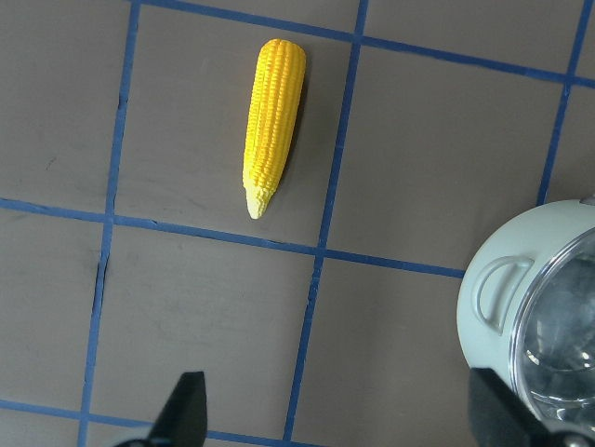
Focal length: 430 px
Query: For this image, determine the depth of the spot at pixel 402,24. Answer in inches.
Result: 18.6
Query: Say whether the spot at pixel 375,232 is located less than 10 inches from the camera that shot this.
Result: No
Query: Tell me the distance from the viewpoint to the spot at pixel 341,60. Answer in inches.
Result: 18.7
